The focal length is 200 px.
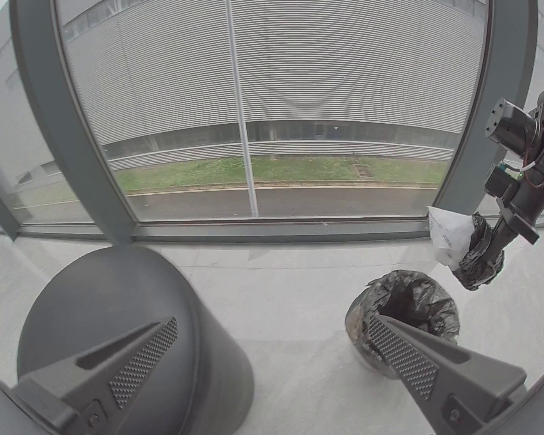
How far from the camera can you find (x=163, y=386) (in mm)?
139

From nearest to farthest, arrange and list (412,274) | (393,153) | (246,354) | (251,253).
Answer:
(412,274)
(246,354)
(393,153)
(251,253)

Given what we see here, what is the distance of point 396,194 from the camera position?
756 millimetres

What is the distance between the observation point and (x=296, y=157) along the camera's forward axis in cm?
67.5

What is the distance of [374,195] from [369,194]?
0.89 inches

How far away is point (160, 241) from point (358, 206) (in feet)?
2.96

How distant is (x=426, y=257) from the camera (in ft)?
2.35

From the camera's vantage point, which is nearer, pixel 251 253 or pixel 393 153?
pixel 393 153

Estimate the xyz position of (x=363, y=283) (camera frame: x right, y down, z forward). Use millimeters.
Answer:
(331, 240, 674)

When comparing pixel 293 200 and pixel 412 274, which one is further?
pixel 293 200

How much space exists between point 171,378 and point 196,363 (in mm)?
28

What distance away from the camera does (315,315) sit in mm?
603

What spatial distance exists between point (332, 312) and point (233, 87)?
2.504 ft

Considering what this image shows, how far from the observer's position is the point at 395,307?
44.2 cm

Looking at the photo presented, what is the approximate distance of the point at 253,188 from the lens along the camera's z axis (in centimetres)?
76.2

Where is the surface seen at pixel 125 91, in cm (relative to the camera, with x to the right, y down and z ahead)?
(-48.1, -41.6, 50.6)

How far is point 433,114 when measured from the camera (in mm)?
525

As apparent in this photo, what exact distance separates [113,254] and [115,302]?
3.44 inches

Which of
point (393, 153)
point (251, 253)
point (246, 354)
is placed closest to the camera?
point (246, 354)

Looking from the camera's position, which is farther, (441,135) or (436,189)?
(436,189)

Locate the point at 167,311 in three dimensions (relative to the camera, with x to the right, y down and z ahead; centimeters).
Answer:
(-11.7, 10.5, 19.7)

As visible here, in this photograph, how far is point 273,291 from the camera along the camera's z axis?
26.73 inches

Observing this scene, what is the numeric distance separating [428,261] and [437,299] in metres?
0.43
